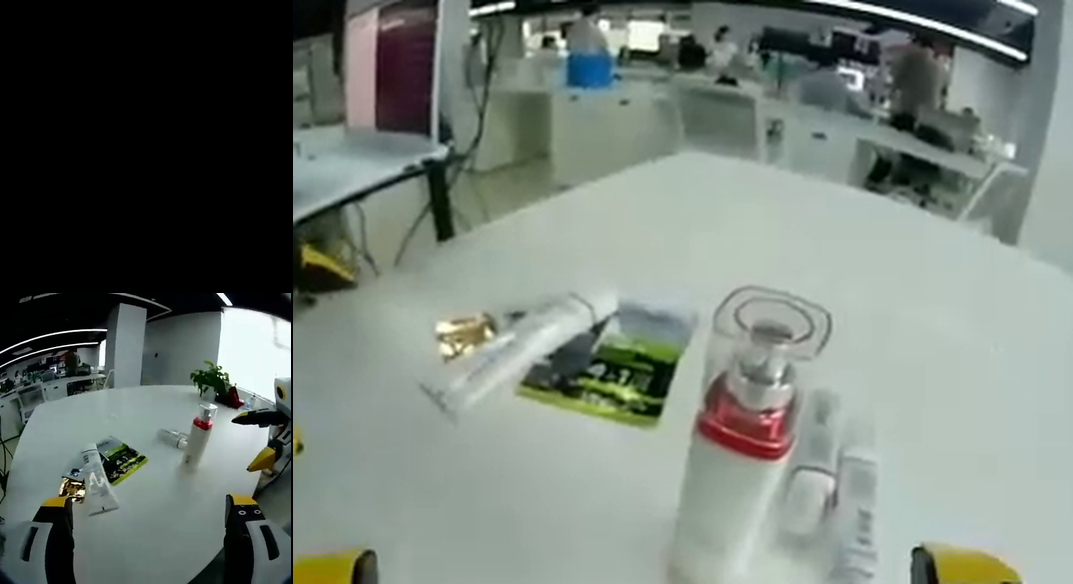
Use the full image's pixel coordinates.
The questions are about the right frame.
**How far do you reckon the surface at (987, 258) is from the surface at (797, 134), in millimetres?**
1649 mm

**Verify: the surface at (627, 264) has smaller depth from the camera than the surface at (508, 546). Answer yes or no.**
no

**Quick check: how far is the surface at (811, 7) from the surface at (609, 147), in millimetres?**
2988 mm

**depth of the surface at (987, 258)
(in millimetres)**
772 mm

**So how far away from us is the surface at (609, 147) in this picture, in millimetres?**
2644 mm

